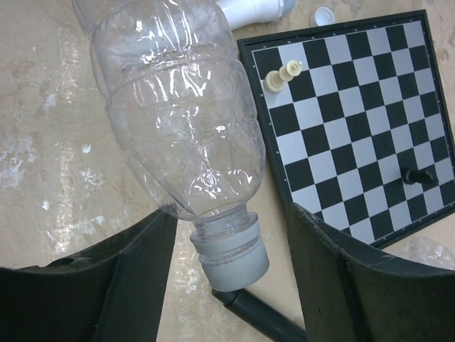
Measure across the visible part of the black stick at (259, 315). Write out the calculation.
Actual span ~ 2.9 cm
Edges: (253, 326), (267, 305)
Span in the image = sqrt((267 - 253)**2 + (326 - 305)**2) = 25 px
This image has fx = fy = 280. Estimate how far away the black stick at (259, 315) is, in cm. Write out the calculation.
Distance = focal length * actual span / span in the image = 280 * 2.9 / 25 = 32.5 cm
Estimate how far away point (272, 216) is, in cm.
36.3
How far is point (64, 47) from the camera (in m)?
0.29
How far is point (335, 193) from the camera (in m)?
0.37
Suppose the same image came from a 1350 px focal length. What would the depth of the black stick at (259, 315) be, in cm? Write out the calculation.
Distance = focal length * actual span / span in the image = 1350 * 2.9 / 25 = 156.6 cm
